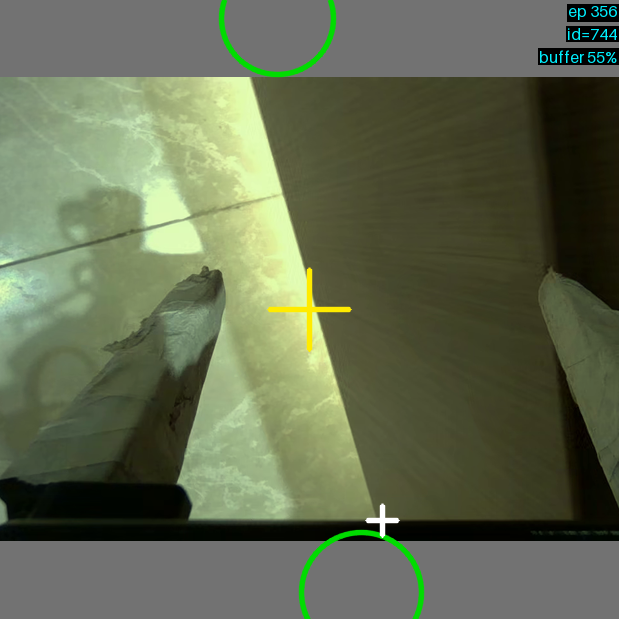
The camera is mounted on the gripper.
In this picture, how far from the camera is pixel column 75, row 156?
roughly 49.3 centimeters

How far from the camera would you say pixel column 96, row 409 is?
roughly 7.6 centimeters

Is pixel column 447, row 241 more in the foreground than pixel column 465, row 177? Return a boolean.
false

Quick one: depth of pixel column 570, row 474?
roughly 14.7 centimeters

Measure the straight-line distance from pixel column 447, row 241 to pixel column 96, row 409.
roughly 13.9 centimeters

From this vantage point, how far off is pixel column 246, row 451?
roughly 61.8 centimeters

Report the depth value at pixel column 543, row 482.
roughly 16.1 centimeters

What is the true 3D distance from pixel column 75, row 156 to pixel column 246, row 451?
roughly 43.5 centimeters

